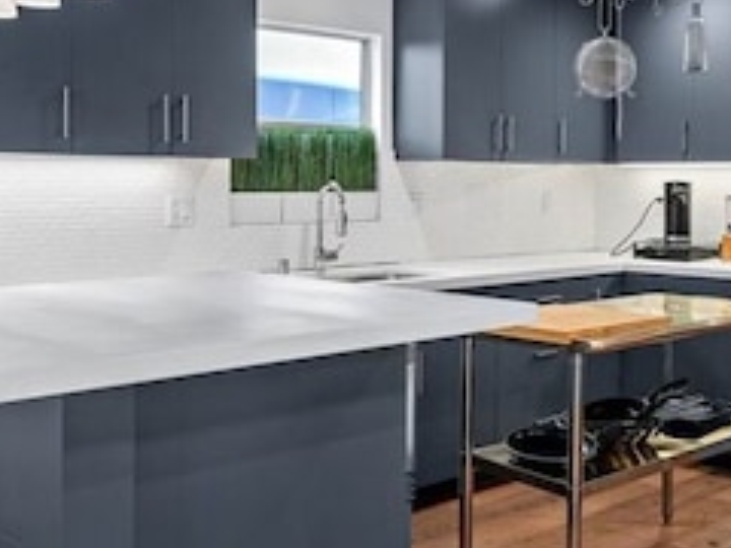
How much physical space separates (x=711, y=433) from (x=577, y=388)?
38.0 inches

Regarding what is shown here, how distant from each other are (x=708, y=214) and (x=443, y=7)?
1.93m

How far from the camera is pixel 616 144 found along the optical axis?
5.91 meters

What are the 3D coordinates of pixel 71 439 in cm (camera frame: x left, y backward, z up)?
(45, -174, -25)

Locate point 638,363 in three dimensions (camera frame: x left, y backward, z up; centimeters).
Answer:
(-127, -523, -41)

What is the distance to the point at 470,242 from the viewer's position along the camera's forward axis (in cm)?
564

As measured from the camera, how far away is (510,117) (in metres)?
5.37

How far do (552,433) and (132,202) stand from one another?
1.85m

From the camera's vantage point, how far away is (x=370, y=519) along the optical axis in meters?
2.24

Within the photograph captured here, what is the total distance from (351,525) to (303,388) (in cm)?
30

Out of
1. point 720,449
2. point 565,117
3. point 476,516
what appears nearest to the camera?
point 720,449

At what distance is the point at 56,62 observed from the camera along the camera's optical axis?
3706mm

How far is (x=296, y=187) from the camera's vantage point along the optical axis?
4.85 m

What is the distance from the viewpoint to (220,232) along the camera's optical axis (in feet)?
15.1

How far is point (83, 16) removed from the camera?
3753mm

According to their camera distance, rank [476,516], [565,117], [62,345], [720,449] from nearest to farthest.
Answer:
[62,345] → [720,449] → [476,516] → [565,117]

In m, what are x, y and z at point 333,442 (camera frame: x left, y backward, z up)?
(0.06, -2.16, -0.32)

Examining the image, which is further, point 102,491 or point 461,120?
point 461,120

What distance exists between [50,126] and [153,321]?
6.45ft

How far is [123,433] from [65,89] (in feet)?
7.27

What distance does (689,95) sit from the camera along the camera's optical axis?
5.55 m

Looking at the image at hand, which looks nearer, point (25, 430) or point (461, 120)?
point (25, 430)
